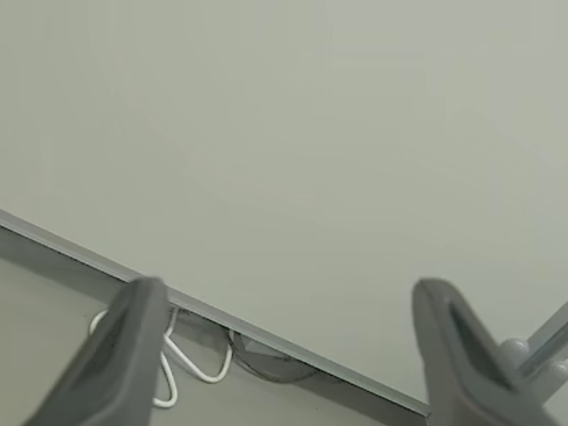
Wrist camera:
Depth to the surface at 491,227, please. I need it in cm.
Maybe 77.5 cm.
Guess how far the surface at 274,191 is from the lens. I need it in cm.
Roughly 75.8 cm from the viewpoint.
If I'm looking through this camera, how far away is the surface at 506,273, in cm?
80.6 cm from the camera.
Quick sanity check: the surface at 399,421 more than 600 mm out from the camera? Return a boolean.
True
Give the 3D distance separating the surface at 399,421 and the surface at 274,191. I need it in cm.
About 45.5 cm.
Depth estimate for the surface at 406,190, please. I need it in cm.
It's roughly 75.3 cm from the lens.
